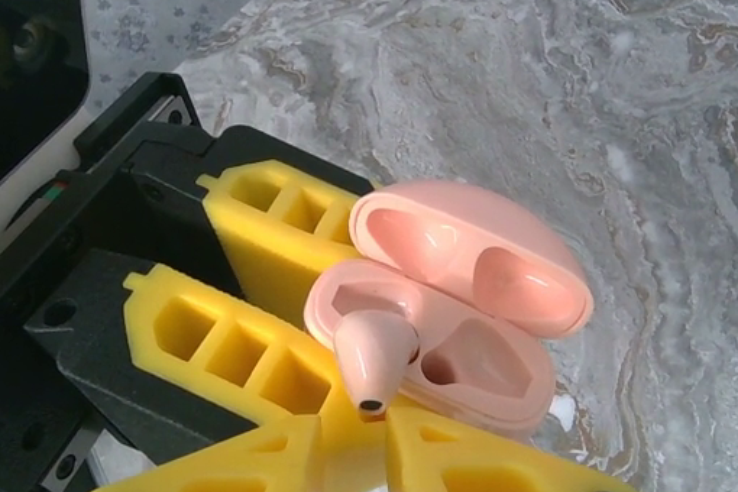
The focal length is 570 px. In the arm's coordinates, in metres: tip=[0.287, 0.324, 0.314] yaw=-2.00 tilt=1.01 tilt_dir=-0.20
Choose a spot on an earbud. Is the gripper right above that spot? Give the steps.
Earbud: at (374, 359)
Spot straight below the gripper: (358, 438)
Offset right in the image ≈ 0.007 m
Offset up in the image ≈ 0.009 m
Image right, in the arm's axes = (cos(yaw), sin(yaw)) = (cos(-2.00), sin(-2.00)) = (-0.416, -0.909)
Image up, in the arm's axes = (-sin(yaw), cos(yaw)) = (0.909, -0.416)
Move = offset right × image right + offset up × image up = 0.007 × (-0.416, -0.909) + 0.009 × (0.909, -0.416) = (0.005, -0.010) m
Target = tip + move = (0.287, 0.324) + (0.005, -0.010) = (0.292, 0.314) m
Distance to move = √(0.005² + (-0.010)²) = 0.011 m
Lined up (within 0.02 m)? 0.011 < 0.02, so yes
